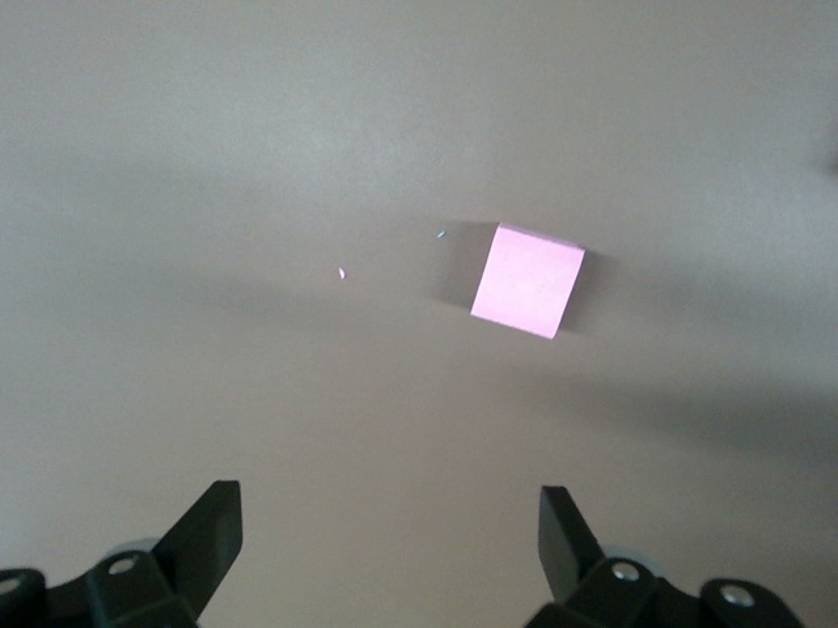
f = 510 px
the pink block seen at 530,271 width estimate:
2 inches
